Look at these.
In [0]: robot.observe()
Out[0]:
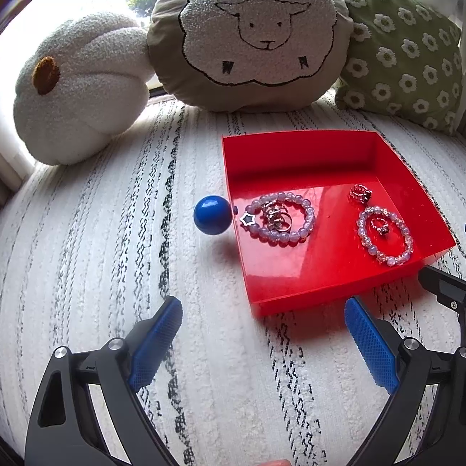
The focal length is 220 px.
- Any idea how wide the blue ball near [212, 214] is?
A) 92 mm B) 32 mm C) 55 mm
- B
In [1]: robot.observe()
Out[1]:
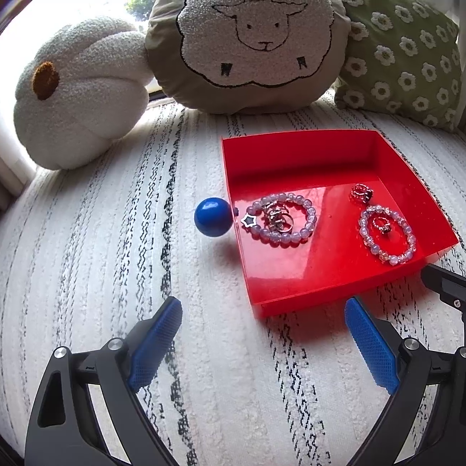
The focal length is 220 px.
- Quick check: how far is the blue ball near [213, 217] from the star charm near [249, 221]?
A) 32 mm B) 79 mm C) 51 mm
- C
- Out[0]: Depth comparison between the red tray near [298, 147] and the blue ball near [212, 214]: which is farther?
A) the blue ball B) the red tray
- B
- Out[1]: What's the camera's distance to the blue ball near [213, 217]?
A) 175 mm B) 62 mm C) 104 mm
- A
